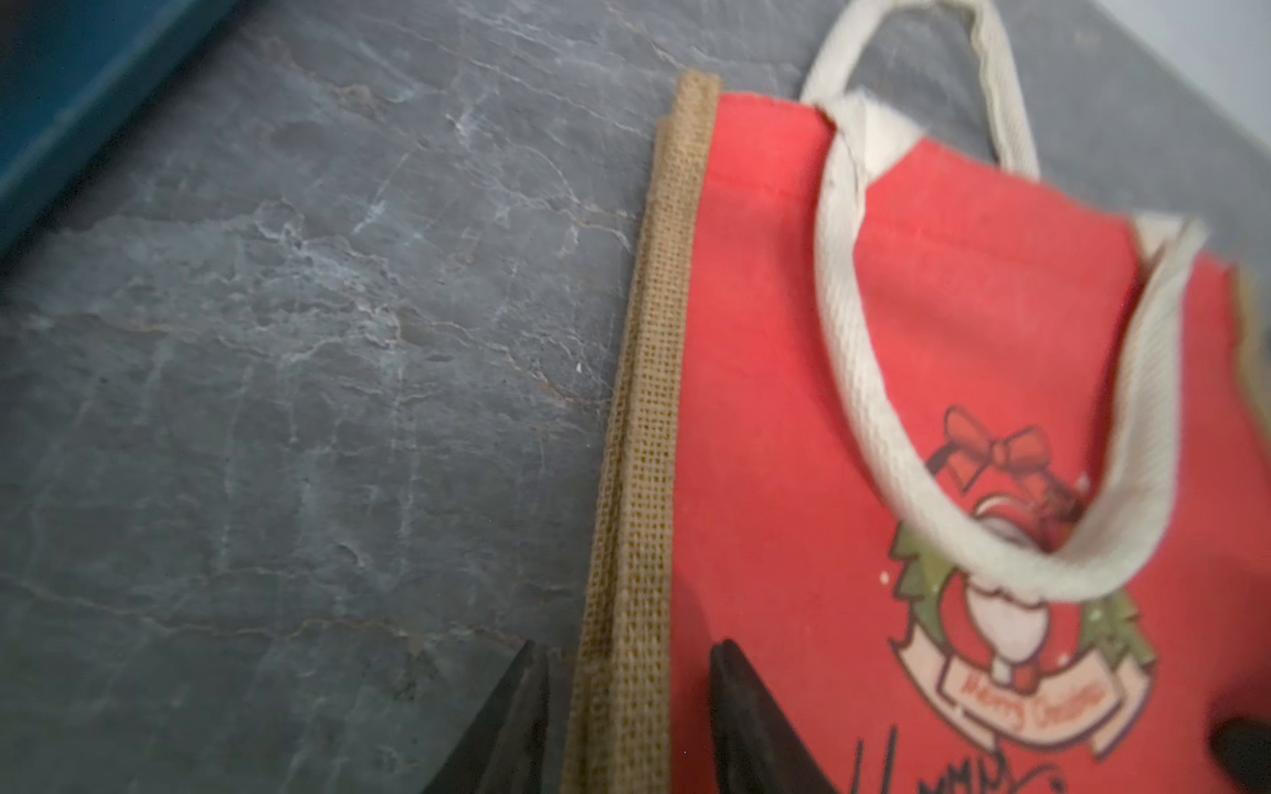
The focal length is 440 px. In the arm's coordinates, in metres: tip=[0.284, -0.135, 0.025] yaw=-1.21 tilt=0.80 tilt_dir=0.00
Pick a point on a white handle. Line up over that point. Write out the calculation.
White handle: pixel (831, 59)
Where the gripper would land: (631, 652)
Error right in the picture ≈ 0.100 m
Error up in the picture ≈ 0.214 m
Picture right, in the arm's axes = (cos(yaw), sin(yaw)) = (cos(-1.21), sin(-1.21)) = (0.353, -0.936)
Picture up, in the arm's axes = (-sin(yaw), cos(yaw)) = (0.936, 0.353)
Move = error right * picture right + error up * picture up = 0.100 * (0.353, -0.936) + 0.214 * (0.936, 0.353) = (0.236, -0.018) m
Goal = tip + move = (0.284, -0.135) + (0.236, -0.018) = (0.520, -0.153) m
Distance to move = sqrt(0.236^2 + (-0.018)^2) = 0.237 m
Lined up before moving (within 0.02 m)? 0.237 >= 0.02, so no
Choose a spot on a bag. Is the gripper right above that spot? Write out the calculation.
Bag: pixel (960, 417)
Where the gripper would land: (631, 652)
Error right in the picture ≈ 0.116 m
Error up in the picture ≈ 0.058 m
Picture right, in the arm's axes = (cos(yaw), sin(yaw)) = (cos(-1.21), sin(-1.21)) = (0.353, -0.936)
Picture up, in the arm's axes = (-sin(yaw), cos(yaw)) = (0.936, 0.353)
Move = error right * picture right + error up * picture up = 0.116 * (0.353, -0.936) + 0.058 * (0.936, 0.353) = (0.095, -0.088) m
Goal = tip + move = (0.284, -0.135) + (0.095, -0.088) = (0.379, -0.223) m
Distance to move = sqrt(0.095^2 + (-0.088)^2) = 0.129 m
Lined up (within 0.02 m)? 0.129 >= 0.02, so no
